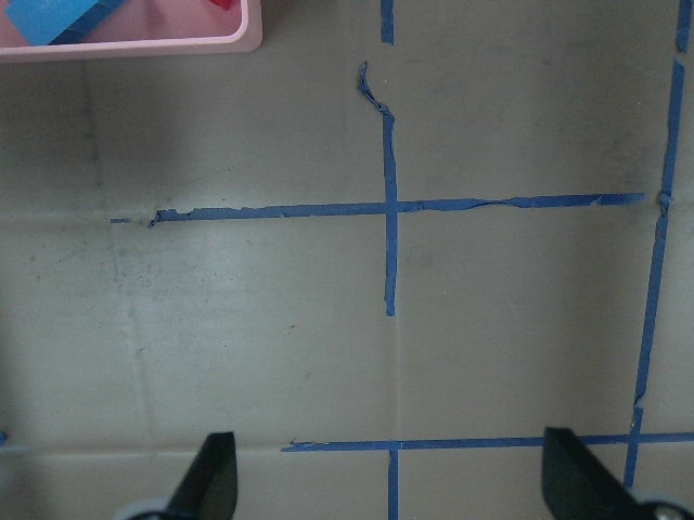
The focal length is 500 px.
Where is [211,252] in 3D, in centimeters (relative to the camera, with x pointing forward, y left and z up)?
(45.8, 12.5, 0.6)

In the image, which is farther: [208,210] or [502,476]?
[502,476]

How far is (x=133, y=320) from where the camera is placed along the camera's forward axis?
1.562ft

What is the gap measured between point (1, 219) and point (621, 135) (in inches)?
21.64

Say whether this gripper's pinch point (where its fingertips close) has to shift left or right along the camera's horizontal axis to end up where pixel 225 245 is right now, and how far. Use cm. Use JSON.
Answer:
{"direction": "left", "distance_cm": 12.4}

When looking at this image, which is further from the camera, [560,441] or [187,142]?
[187,142]

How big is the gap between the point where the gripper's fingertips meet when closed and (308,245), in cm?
30.7

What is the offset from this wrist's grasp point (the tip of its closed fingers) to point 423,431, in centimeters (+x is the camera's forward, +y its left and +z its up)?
(34.1, -6.2, -11.3)

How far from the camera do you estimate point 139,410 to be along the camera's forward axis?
1.641ft

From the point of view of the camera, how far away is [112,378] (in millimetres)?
492

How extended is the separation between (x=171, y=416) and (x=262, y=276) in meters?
0.175

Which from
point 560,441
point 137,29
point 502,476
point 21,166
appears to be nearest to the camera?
point 560,441

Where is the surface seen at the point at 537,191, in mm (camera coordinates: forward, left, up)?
(439, -164, 60)

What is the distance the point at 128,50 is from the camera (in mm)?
347

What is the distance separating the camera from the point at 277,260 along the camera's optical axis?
0.459 meters

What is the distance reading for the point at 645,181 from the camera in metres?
0.435

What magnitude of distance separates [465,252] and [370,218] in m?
0.092

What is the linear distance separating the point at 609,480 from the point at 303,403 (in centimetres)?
40.5

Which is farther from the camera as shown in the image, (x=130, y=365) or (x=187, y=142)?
(x=130, y=365)

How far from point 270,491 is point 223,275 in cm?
23.5

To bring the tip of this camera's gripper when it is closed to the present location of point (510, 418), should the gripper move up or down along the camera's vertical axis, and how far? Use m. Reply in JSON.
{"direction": "down", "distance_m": 0.098}

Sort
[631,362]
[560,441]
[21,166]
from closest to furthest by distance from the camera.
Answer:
[560,441] → [21,166] → [631,362]

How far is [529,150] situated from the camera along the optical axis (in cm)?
43.0

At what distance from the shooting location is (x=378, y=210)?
0.446m

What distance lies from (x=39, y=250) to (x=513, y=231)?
43.0 centimetres

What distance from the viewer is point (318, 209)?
44.6cm

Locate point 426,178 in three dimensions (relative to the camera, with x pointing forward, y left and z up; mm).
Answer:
(438, -67, 71)
